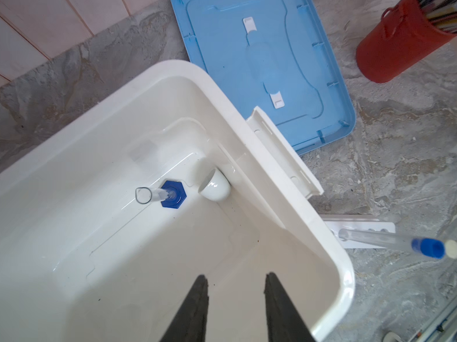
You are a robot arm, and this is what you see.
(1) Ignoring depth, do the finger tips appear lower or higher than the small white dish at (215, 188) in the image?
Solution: lower
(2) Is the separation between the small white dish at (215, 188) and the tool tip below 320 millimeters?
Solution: yes
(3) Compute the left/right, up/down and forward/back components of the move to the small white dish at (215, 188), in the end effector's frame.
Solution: left: 27 millimeters, then down: 57 millimeters, then forward: 184 millimeters
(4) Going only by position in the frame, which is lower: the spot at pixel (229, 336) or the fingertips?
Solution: the spot at pixel (229, 336)
